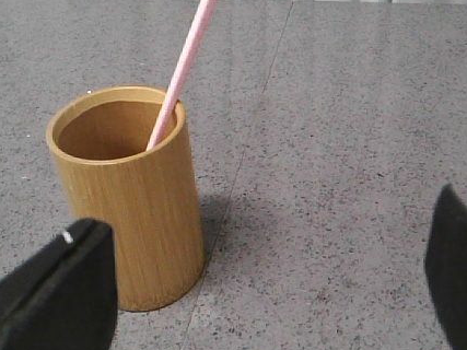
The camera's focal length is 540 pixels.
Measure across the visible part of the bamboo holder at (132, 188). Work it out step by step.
Real span ~ 15.0 cm
Opposite edges: (103, 90), (178, 299)
Span in the image = sqrt((178 - 103)**2 + (299 - 90)**2) = 222 px
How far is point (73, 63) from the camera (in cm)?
65.3
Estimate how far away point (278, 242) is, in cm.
40.9
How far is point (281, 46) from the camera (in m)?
0.66
